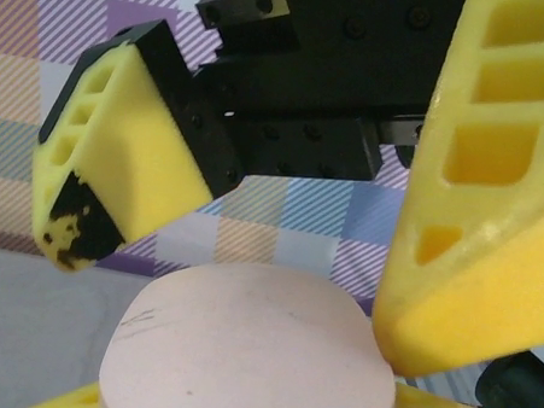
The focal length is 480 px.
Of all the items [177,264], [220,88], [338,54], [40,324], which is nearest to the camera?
[338,54]

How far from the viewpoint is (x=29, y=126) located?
640 mm

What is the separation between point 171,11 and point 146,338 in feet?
1.923

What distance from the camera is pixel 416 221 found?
0.212 ft

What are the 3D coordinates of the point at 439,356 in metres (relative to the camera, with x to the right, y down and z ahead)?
(0.022, 0.020, 0.064)

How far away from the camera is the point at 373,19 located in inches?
4.66

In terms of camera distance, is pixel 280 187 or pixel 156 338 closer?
pixel 156 338

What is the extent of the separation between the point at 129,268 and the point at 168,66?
622 millimetres

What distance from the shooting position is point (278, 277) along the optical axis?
8.6 centimetres

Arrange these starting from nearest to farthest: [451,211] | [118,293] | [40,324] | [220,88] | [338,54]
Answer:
[451,211]
[338,54]
[220,88]
[40,324]
[118,293]

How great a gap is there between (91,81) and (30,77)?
0.568 metres

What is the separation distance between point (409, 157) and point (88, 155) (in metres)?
0.099

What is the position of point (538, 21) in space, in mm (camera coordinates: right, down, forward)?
(40, -27, 74)

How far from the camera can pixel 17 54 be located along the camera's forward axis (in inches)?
23.82

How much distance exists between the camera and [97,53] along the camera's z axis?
141 millimetres

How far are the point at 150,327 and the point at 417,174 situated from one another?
0.045m

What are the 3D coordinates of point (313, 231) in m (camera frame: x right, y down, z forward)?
(0.058, 0.040, 0.686)

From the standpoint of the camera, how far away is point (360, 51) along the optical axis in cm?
12.6

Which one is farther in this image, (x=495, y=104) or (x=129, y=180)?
(x=129, y=180)

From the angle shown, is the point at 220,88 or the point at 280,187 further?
the point at 280,187

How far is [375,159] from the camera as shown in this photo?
0.487 ft

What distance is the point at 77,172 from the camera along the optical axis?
11.7 centimetres
